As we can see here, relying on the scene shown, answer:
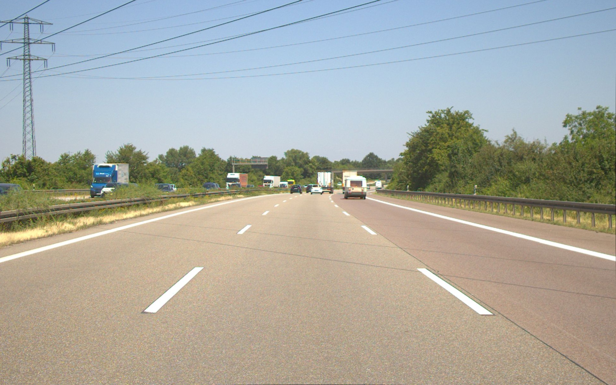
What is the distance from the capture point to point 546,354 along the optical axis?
9.72 m

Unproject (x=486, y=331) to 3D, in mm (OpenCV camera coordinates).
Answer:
(1822, 1435, 11085)

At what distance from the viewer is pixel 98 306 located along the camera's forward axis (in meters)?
13.2

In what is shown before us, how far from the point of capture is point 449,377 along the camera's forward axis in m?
8.51

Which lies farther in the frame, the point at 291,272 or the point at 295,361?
the point at 291,272

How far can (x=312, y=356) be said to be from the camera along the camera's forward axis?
9.55m

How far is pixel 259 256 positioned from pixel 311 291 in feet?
22.6

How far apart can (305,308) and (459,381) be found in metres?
4.80

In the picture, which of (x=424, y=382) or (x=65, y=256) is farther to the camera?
(x=65, y=256)

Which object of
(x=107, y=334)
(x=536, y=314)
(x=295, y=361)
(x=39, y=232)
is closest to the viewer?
(x=295, y=361)

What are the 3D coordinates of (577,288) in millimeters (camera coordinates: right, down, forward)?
(3815, 1404, 15469)

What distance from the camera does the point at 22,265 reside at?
19383mm

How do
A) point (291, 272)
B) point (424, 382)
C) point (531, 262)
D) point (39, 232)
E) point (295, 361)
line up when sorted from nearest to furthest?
point (424, 382) → point (295, 361) → point (291, 272) → point (531, 262) → point (39, 232)

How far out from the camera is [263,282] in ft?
53.2

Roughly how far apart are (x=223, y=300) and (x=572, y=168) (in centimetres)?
4516

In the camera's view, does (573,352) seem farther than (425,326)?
No

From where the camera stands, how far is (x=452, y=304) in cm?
1354

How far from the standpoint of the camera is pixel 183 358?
9.41 meters

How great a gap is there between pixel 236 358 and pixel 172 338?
1.23 m

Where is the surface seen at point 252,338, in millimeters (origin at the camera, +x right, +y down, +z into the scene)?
(-518, 1439, 10624)

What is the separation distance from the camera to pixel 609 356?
31.3 feet

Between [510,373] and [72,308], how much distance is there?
20.0 feet

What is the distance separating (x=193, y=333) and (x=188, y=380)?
2.44m
